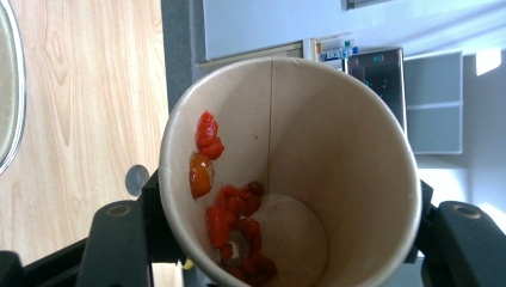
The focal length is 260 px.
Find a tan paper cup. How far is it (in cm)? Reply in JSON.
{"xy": [309, 133], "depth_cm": 12.3}
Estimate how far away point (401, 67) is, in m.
1.612
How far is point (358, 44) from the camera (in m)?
1.492
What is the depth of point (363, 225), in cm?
9.2
